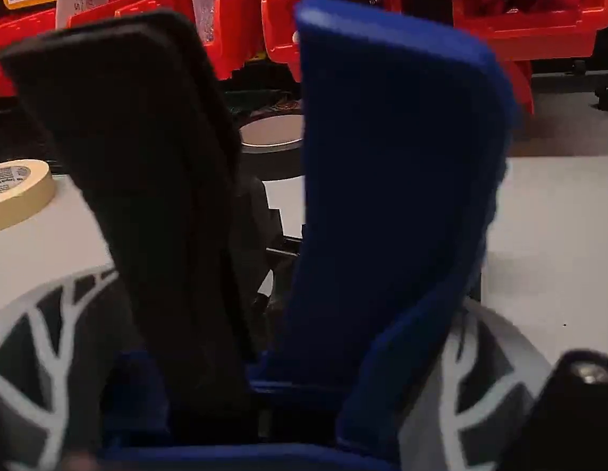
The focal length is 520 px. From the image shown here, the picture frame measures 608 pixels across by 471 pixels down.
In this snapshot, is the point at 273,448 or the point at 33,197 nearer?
the point at 273,448

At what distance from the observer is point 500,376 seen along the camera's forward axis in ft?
0.299

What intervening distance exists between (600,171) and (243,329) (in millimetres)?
358

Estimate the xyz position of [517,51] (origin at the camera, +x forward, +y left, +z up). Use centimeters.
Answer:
(34.8, -15.1, 12.4)

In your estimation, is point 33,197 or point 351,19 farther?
point 33,197

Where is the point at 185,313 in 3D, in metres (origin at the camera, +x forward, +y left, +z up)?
(0.088, 0.020, -0.014)

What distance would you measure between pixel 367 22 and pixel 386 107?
1.1 centimetres

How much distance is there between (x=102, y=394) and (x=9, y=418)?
0.089ft

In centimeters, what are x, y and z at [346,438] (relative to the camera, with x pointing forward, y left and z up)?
(11.2, -0.9, -4.2)

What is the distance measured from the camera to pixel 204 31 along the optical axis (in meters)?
0.417

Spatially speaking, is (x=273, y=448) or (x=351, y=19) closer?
(x=351, y=19)

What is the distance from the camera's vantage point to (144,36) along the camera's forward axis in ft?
0.197

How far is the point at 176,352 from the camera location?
9.5 cm

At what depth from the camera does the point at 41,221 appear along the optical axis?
0.418 meters

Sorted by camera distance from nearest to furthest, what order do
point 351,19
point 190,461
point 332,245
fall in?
point 351,19 → point 332,245 → point 190,461

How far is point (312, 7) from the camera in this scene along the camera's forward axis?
60 mm

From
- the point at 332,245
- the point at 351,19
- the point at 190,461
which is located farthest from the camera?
the point at 190,461

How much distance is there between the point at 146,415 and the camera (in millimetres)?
107

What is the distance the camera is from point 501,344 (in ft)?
0.310

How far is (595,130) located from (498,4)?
170mm

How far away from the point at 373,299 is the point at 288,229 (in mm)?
276

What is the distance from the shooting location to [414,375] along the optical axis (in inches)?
3.83

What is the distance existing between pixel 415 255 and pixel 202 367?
44 mm
